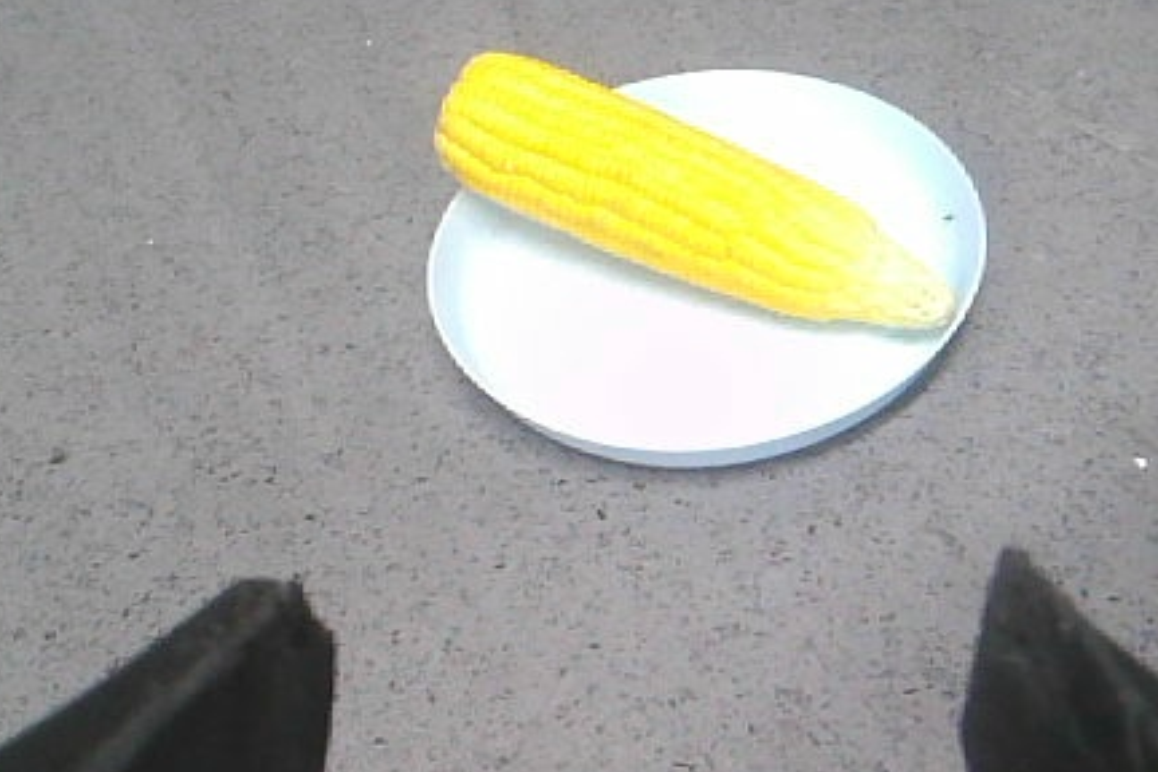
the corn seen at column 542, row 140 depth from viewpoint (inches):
16.7
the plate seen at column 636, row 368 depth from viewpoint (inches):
16.5
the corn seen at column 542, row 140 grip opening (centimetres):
4.6
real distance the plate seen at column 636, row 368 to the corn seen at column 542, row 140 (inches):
3.1
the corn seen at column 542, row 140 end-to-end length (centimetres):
18.0
